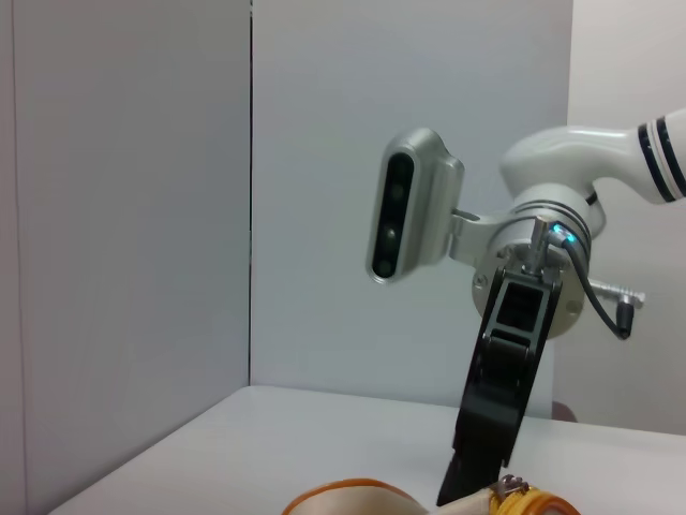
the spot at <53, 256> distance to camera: 56 centimeters
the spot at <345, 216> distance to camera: 89 centimeters
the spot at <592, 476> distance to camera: 66 centimeters
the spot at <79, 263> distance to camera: 59 centimeters
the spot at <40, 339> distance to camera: 55 centimeters
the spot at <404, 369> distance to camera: 88 centimeters
